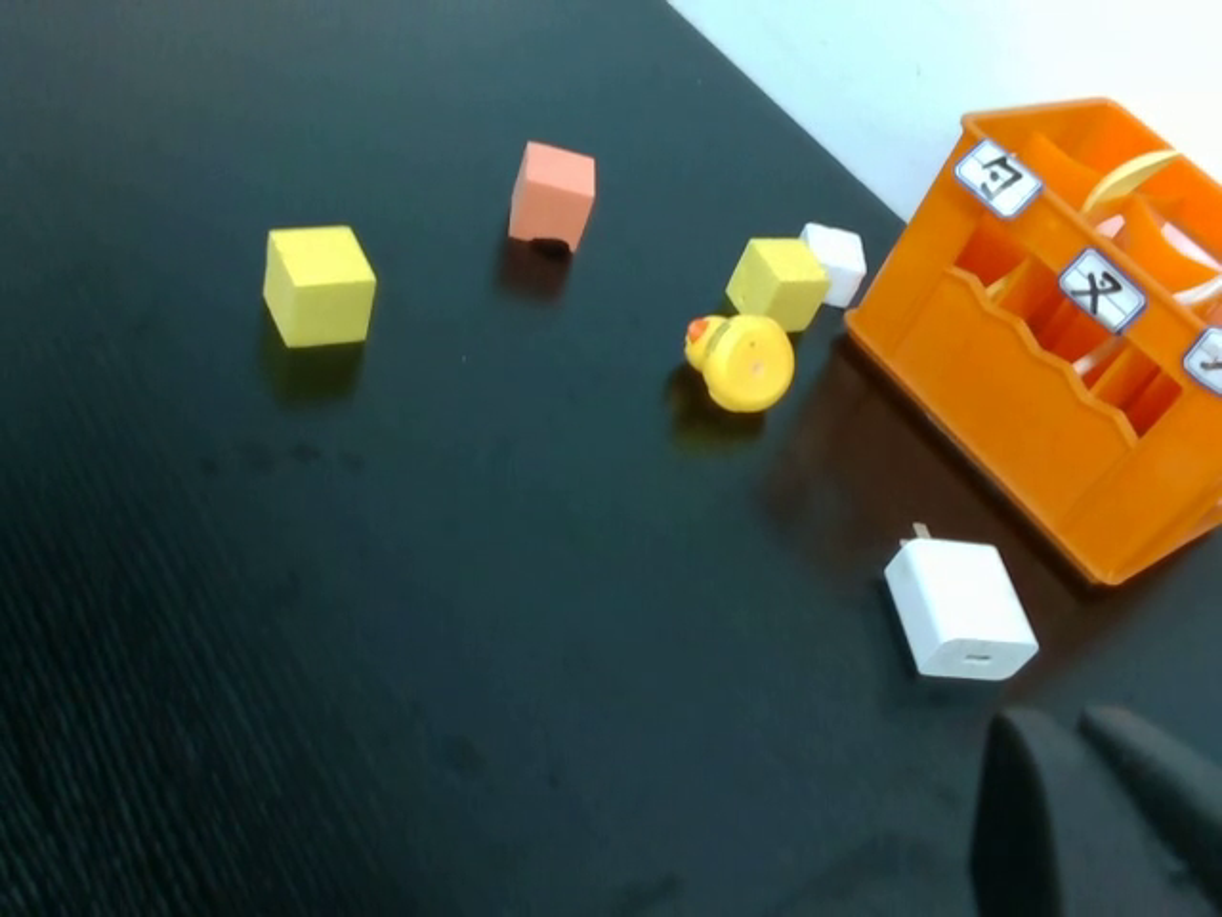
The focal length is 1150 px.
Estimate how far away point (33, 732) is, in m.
0.360
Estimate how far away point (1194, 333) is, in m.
0.493
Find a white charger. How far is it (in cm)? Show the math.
Pixel: (951, 591)
Endpoints: (936, 539), (985, 678)
Size in the image = sqrt((985 - 936)^2 + (678 - 539)^2) = 147 px
Real size ≈ 6.2 cm
Depth = focal length * real size / size in the image = 1150 * 6.2 / 147 = 48.5 cm
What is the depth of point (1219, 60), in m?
0.606
